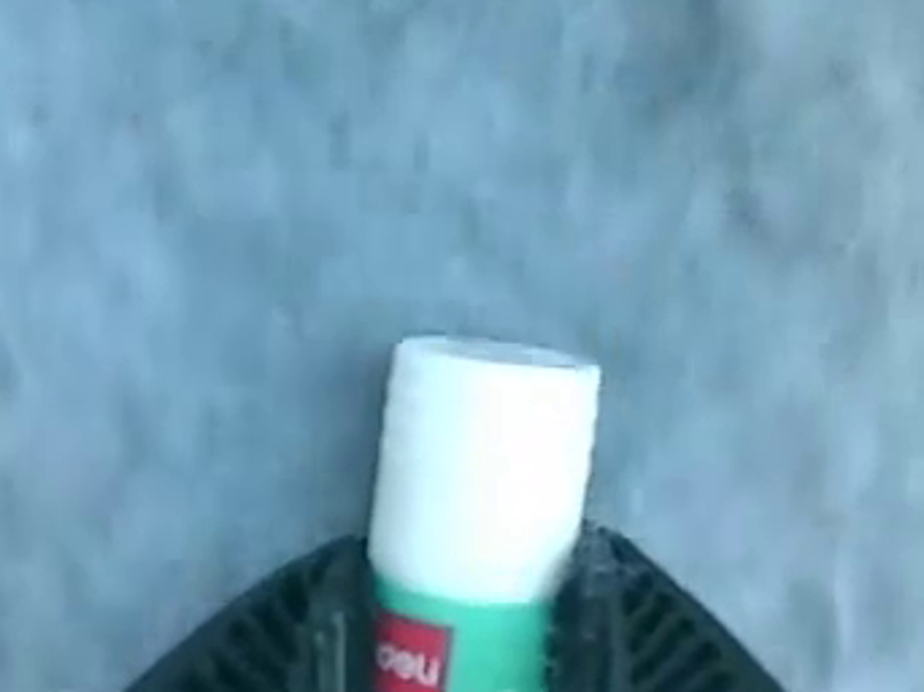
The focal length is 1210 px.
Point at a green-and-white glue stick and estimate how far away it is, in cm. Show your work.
Pixel: (484, 439)
Edges: (377, 662), (543, 683)
Apparent size = √((543 − 377)² + (683 − 662)²) = 167 px
Physical size ≈ 1.6 cm
Depth = focal length × physical size ÷ apparent size = 1210 × 1.6 ÷ 167 = 11.6 cm
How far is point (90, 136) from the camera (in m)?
0.116
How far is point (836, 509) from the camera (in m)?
0.122
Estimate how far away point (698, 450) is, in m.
0.122
